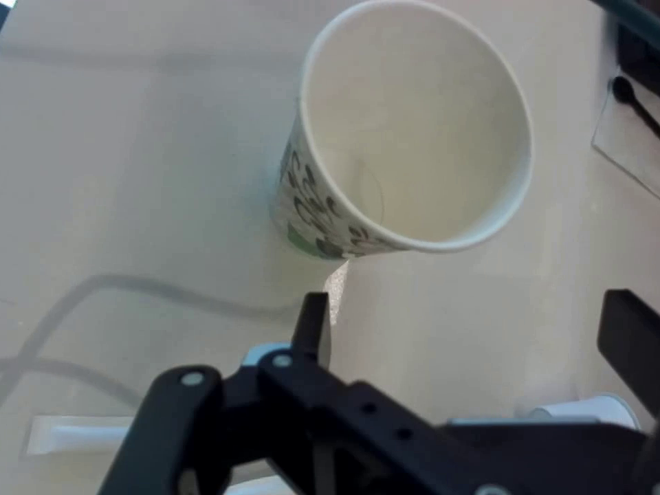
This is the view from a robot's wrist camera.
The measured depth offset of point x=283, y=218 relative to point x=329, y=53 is seventy-three millimetres.
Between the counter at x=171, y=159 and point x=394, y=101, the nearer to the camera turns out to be point x=394, y=101.
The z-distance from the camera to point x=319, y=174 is one hundred fifty-one millimetres.
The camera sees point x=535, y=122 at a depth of three hundred thirty-one millimetres.
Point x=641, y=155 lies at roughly three hundred fifty-nine millimetres from the camera.
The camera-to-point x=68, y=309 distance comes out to two hundred twenty-seven millimetres.
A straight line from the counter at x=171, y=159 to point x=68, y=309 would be eighty-two millimetres long.
